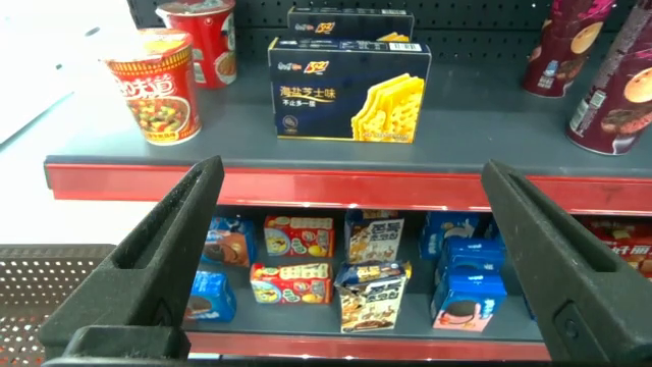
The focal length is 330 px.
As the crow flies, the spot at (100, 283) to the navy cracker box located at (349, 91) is 0.30 metres.
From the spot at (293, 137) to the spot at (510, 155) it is 0.24 metres.
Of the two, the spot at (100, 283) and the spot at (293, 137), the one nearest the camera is the spot at (100, 283).
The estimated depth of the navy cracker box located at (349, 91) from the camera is 0.33 metres.
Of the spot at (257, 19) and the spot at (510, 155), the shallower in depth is the spot at (510, 155).
